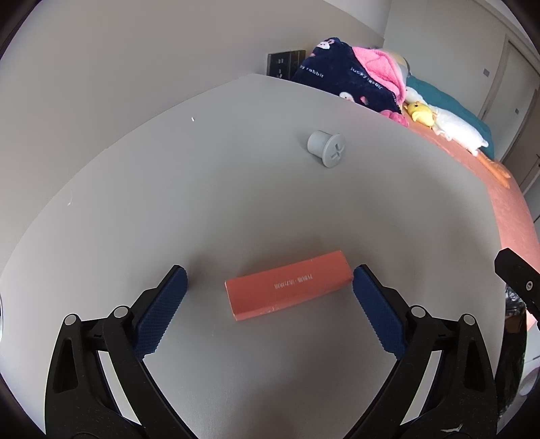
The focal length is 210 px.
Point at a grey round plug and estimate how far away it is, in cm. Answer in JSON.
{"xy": [326, 148], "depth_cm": 16.2}
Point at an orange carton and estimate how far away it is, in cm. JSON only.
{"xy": [289, 285], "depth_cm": 9.7}
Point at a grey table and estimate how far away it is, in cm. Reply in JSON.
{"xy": [162, 209], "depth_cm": 14.2}
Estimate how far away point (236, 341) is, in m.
0.096
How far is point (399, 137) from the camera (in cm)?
23.9
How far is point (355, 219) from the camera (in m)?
0.149
